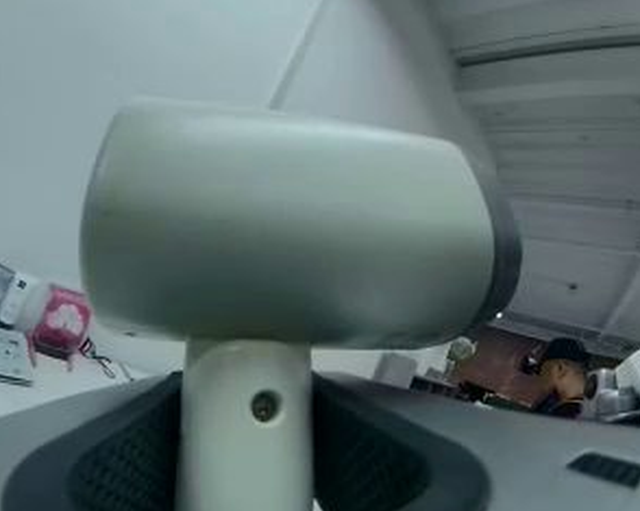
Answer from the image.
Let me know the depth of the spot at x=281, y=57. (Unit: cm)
78.0 cm.
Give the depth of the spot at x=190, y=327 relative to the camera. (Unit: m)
0.086 m.
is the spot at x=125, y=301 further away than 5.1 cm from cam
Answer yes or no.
Yes.
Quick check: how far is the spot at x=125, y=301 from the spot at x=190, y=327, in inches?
0.8 in.
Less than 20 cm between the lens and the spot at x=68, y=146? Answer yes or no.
No.
